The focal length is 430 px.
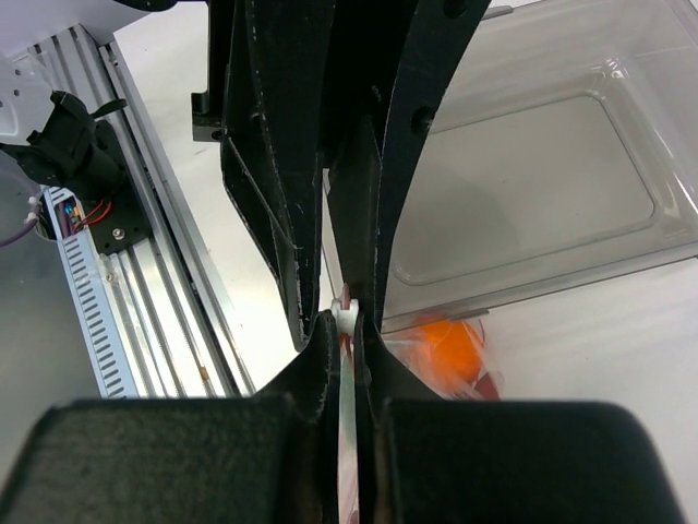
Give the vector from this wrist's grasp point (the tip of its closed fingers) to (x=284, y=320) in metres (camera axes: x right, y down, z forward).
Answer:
(-0.075, 0.040, 0.322)

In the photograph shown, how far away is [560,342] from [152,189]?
1.705 ft

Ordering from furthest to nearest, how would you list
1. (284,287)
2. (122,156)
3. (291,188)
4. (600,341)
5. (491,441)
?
(122,156), (600,341), (284,287), (291,188), (491,441)

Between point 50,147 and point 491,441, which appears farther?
point 50,147

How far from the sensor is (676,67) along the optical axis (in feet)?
1.474

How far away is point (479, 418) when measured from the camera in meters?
0.033

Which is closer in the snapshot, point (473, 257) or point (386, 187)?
point (386, 187)

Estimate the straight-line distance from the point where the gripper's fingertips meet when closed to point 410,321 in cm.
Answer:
26.9

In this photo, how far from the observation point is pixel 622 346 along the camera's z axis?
0.420 meters

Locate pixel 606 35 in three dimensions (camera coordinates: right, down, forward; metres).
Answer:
(0.302, -0.275, 0.503)

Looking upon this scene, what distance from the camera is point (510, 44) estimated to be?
50.2 centimetres

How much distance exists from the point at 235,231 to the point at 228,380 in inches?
6.82

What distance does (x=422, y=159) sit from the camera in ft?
1.683

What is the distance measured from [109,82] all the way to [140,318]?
37.7cm

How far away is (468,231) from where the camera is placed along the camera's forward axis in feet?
1.566

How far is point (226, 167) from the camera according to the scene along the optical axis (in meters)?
0.167

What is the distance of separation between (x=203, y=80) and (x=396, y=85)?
1.869ft

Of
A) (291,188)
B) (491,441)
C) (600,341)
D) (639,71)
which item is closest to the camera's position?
(491,441)

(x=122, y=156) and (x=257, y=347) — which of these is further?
(x=122, y=156)

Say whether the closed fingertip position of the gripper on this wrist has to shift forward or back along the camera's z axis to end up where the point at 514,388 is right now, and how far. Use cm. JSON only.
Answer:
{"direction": "forward", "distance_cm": 27.1}

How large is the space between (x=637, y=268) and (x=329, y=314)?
42.9 cm

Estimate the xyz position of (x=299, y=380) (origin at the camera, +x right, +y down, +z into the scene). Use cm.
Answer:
(-1.1, 2.3, 8.7)

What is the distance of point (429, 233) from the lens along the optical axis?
0.483m

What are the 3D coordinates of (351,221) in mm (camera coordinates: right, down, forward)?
(-1, -16, 154)

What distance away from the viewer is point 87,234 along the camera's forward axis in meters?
0.538

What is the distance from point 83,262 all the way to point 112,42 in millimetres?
374

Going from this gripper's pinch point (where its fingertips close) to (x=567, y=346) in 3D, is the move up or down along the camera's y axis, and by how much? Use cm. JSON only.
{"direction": "down", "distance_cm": 6.1}
